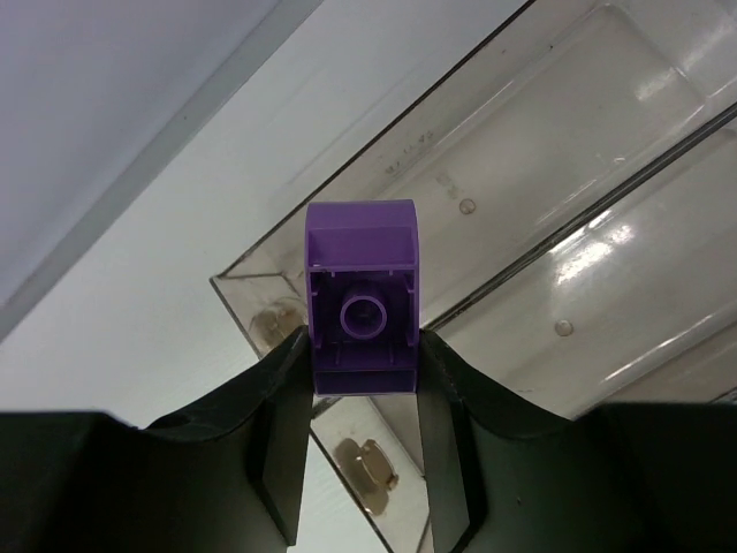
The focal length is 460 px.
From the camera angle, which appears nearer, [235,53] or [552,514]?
[552,514]

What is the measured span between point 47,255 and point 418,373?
1.149ft

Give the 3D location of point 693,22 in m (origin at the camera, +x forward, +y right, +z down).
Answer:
(0.203, 0.149, -0.114)

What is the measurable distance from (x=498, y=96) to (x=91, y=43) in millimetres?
216

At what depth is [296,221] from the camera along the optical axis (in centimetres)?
26.7

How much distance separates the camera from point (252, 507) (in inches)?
2.78

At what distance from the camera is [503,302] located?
0.767 feet

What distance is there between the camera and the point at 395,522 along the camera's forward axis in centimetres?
21.1

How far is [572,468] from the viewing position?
0.134 ft

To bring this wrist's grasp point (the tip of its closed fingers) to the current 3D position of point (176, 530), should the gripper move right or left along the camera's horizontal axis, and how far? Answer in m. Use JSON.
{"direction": "left", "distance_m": 0.022}

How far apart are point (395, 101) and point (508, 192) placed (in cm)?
8.0

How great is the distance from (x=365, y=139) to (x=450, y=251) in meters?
0.080

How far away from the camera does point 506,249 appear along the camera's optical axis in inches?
9.14

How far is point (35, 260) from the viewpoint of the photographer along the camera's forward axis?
14.03 inches

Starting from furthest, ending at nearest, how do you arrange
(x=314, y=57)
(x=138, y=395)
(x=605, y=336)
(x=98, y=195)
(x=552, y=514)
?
1. (x=98, y=195)
2. (x=138, y=395)
3. (x=314, y=57)
4. (x=605, y=336)
5. (x=552, y=514)

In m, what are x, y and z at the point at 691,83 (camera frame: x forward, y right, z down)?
(0.204, 0.149, -0.087)

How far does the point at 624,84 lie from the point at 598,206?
58mm

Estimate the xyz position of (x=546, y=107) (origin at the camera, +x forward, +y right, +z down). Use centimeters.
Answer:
(22.4, 9.0, -8.3)

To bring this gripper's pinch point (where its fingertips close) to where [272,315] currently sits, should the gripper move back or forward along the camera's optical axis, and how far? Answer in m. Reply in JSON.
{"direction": "forward", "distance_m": 0.083}

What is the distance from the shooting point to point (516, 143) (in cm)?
22.9

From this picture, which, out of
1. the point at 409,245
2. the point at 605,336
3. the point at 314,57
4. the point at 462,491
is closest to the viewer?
the point at 462,491

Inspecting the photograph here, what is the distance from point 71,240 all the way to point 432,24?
0.984 feet

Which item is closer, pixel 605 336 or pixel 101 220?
pixel 605 336

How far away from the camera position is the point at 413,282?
0.127 meters

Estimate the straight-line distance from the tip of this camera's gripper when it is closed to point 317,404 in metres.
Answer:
0.071

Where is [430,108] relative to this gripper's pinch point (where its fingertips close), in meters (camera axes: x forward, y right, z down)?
(0.051, 0.029, -0.094)
